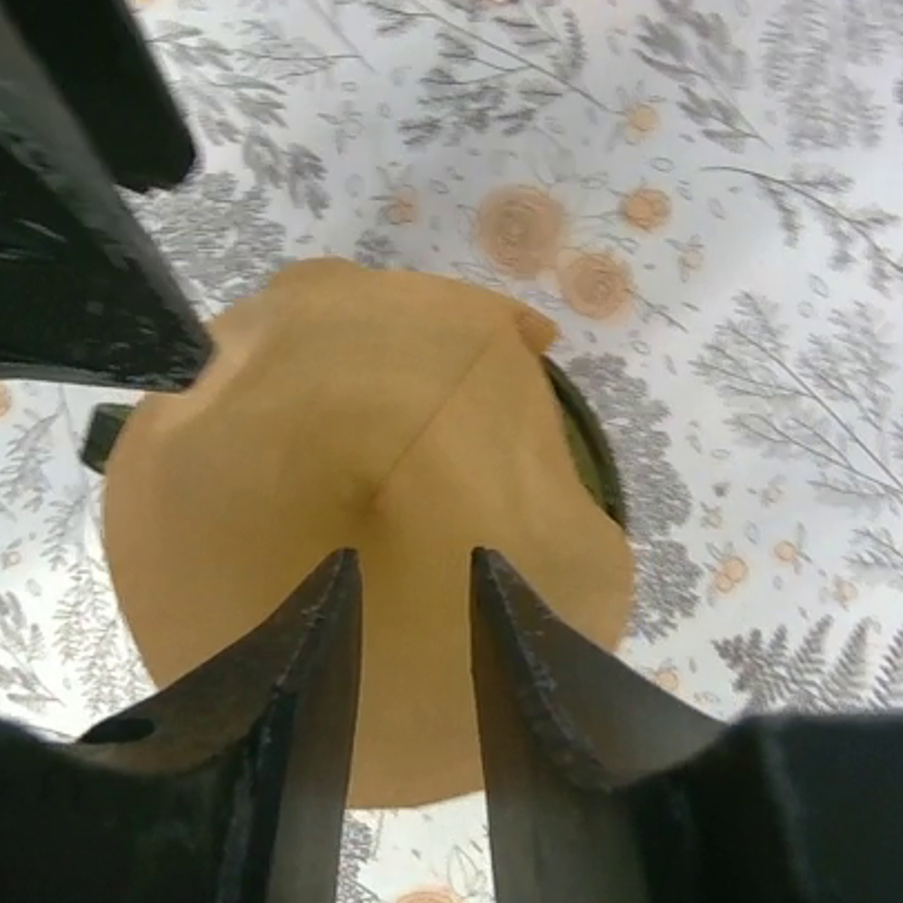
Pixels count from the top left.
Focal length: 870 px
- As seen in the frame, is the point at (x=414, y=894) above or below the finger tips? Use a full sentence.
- In the frame, the point at (x=414, y=894) is below the finger tips.
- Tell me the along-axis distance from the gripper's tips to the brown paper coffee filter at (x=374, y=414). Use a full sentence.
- The approach depth from the fingertips to the brown paper coffee filter at (x=374, y=414) is about 2.9cm.
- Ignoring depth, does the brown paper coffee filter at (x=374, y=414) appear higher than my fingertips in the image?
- Yes.
